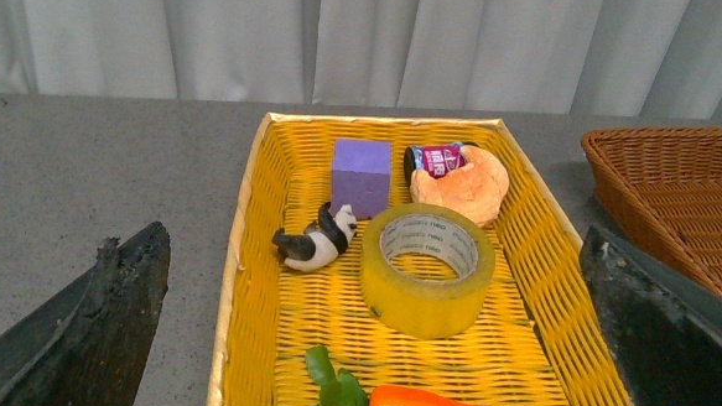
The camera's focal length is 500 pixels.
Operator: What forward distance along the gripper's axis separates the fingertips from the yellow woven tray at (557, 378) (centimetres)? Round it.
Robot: about 16 cm
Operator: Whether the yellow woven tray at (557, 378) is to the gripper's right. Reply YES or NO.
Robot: YES
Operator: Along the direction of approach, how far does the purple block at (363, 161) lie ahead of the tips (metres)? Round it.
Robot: about 0.34 m
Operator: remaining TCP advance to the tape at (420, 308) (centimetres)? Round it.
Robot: about 18 cm
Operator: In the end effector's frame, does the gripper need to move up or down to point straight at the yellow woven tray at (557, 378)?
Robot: down
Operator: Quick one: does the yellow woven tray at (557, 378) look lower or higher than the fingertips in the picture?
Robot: lower
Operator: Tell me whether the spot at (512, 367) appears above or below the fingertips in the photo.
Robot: below
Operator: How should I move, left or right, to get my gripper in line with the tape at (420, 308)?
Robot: right
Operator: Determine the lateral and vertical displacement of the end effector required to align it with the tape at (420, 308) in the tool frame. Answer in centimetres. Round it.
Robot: right by 6 cm, then down by 22 cm
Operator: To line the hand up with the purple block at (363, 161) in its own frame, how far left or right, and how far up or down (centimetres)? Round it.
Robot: right by 3 cm, then down by 19 cm
